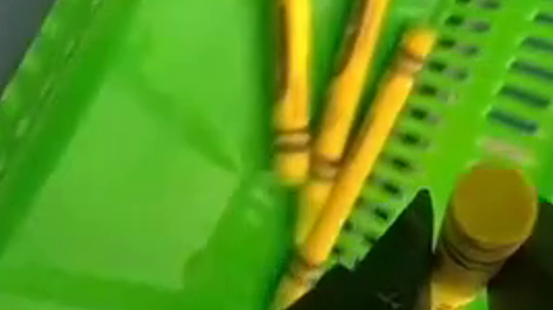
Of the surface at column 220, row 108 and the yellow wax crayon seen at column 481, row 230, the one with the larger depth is the surface at column 220, row 108.
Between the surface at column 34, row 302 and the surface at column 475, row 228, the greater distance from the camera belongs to the surface at column 34, row 302.
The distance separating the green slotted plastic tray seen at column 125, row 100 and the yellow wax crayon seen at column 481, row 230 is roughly 9cm.
